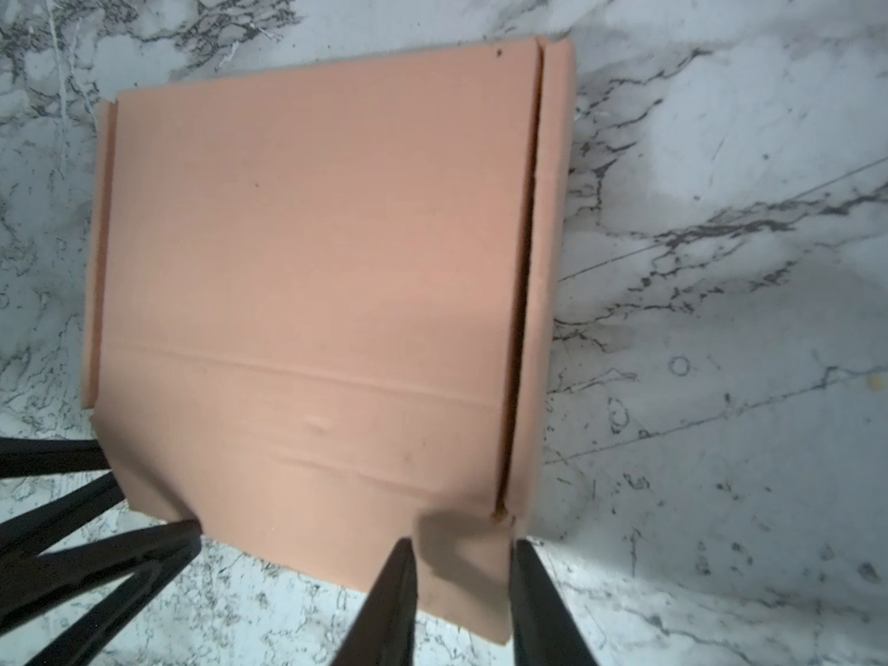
So is the cardboard @ [330, 211] left of the fingers, or right of them?
A. left
B. right
Answer:
A. left
how far away is the cardboard @ [330, 211] from the camera in this shot
A. 2.3 inches
B. 1.3 inches
C. 0.7 inches
D. 4.0 inches
Answer:
D. 4.0 inches
My camera shows the cardboard @ [330, 211]; should I move up or down in this frame to point straight at it?
A. down
B. up
Answer:
B. up
